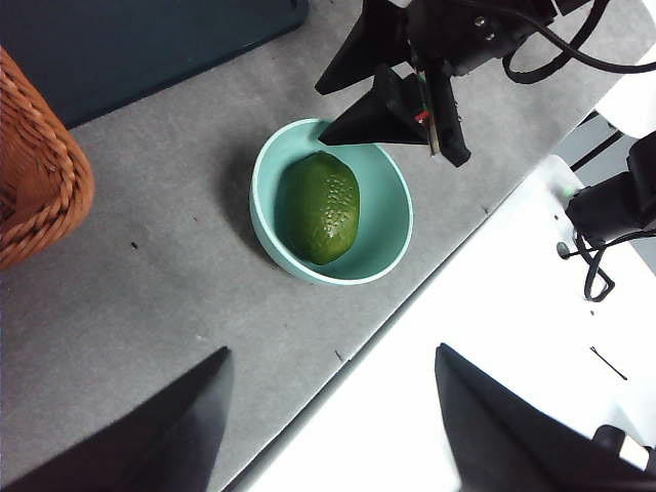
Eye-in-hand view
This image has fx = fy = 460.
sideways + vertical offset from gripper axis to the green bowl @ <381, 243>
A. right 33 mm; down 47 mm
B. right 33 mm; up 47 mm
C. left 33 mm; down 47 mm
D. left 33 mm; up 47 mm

A

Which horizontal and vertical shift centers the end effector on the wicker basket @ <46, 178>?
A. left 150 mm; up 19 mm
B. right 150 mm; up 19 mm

A

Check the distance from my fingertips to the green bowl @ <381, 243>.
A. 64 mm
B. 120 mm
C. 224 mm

C

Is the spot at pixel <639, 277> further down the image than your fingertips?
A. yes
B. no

B

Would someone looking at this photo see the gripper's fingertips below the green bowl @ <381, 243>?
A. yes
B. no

A

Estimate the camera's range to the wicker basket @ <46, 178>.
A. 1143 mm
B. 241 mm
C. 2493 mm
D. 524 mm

B

